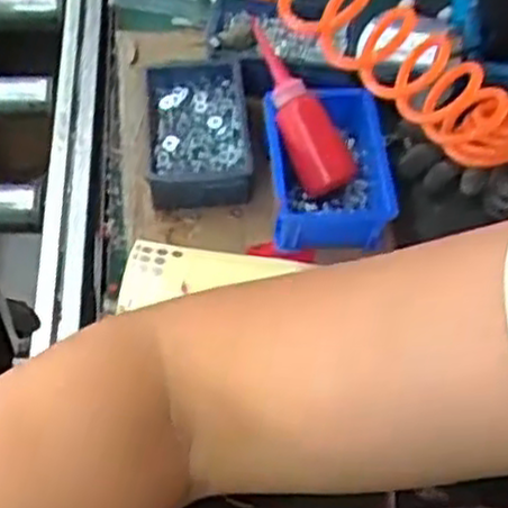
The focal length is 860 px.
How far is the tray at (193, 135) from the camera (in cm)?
80.8
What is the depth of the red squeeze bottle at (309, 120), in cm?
78.1
